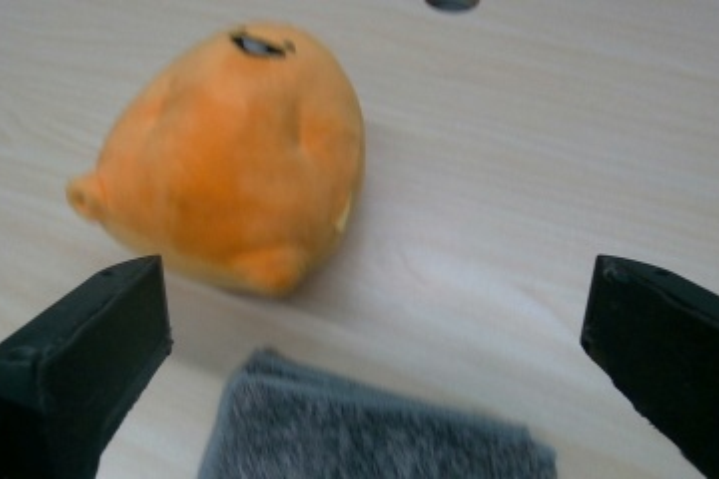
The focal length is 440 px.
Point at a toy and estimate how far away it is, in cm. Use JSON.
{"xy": [234, 160], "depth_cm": 17.5}
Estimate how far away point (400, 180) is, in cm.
28.2
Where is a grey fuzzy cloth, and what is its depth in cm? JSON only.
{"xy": [364, 430], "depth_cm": 19.1}
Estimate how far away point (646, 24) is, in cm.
35.4
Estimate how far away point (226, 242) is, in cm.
18.0
